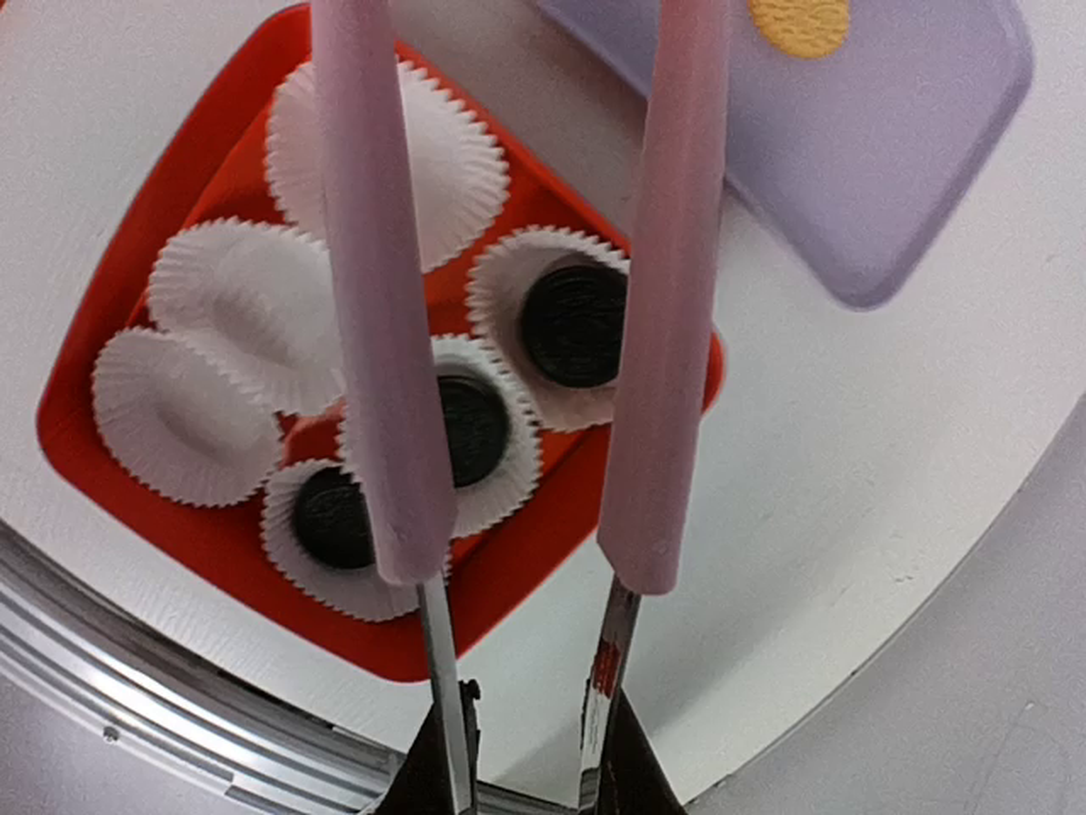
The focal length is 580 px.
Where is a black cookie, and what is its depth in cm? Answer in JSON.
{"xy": [574, 306], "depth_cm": 21.1}
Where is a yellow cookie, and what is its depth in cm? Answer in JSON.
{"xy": [808, 29], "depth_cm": 18.3}
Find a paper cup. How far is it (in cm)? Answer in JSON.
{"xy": [179, 425], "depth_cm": 21.5}
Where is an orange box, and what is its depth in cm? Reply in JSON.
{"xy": [209, 174], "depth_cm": 17.6}
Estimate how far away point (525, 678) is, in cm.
30.2
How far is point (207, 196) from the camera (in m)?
0.185
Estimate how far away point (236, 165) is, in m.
0.183
